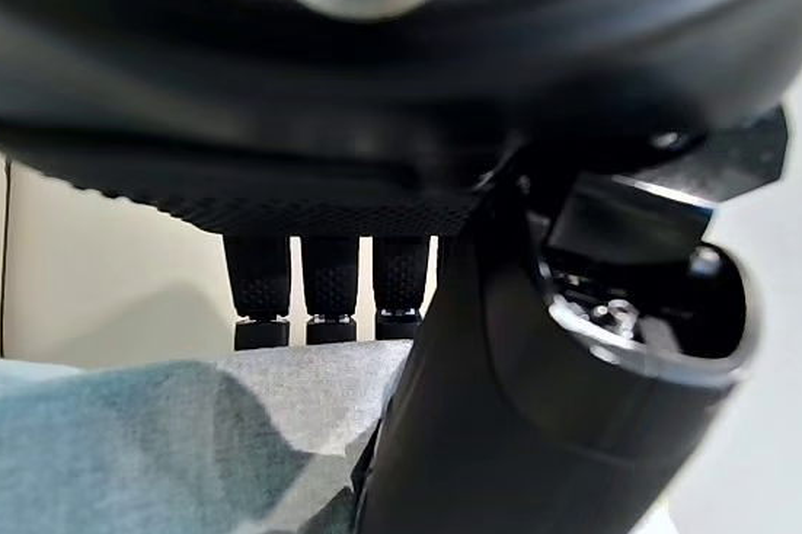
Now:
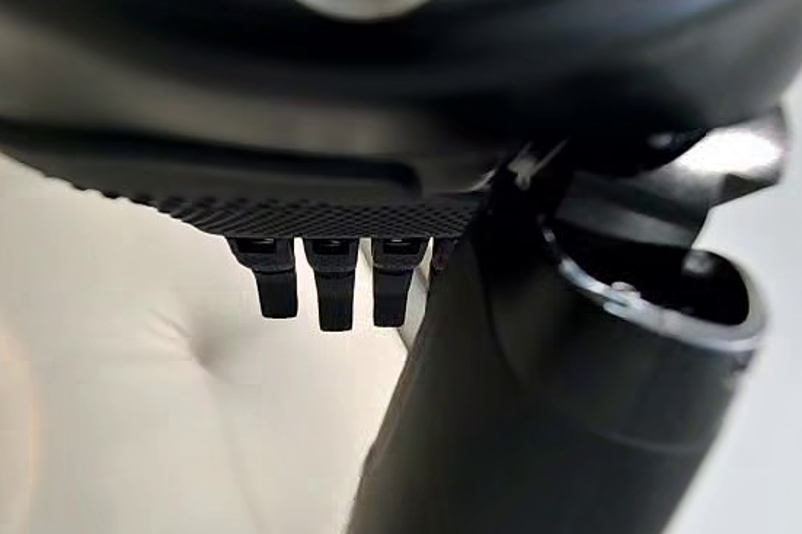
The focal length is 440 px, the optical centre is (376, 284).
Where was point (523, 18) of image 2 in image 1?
on the gripper
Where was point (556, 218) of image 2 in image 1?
moved
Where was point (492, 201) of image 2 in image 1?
on the gripper
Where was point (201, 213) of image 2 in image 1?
on the gripper
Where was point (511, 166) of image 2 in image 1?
on the gripper
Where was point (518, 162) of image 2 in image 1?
on the gripper
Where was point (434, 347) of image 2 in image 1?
on the gripper
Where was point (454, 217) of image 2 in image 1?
on the gripper
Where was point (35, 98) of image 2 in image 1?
on the gripper
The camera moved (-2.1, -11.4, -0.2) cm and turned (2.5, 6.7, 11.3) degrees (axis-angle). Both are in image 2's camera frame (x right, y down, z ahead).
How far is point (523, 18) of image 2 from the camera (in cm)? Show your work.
Same point in image 1: it moves with the camera, so can't triangulate
Estimated depth ≈ 4.8 cm
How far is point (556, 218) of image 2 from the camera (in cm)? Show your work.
Same point in image 1: it moved, so can't triangulate
Estimated depth ≈ 6.1 cm
